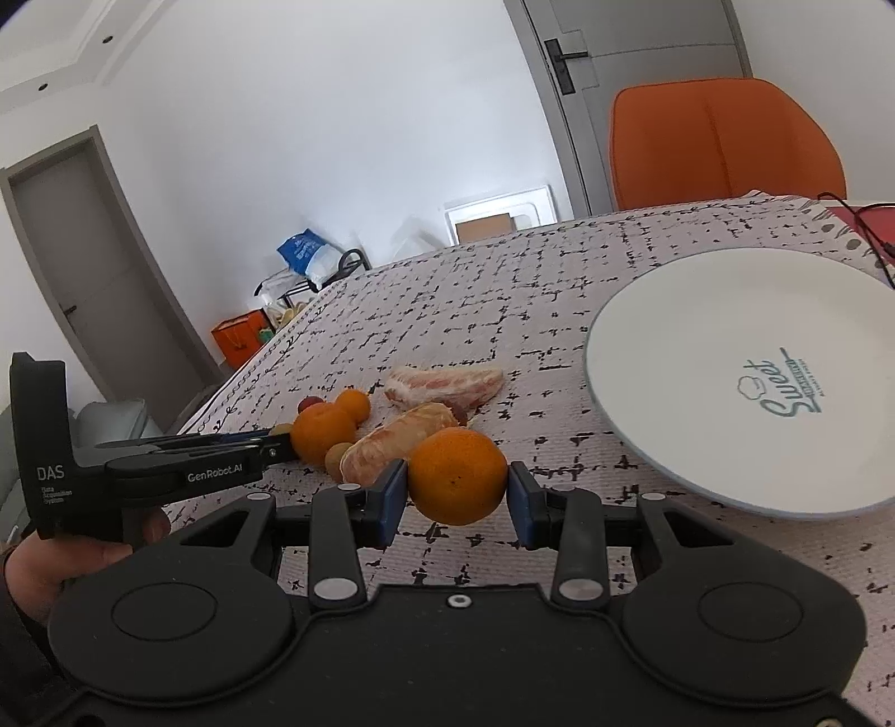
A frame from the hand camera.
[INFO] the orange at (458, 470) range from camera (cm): 11.9
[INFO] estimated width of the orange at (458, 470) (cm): 3.0
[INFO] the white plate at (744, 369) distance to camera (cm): 18.9
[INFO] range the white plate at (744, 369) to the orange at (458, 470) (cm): 17.2
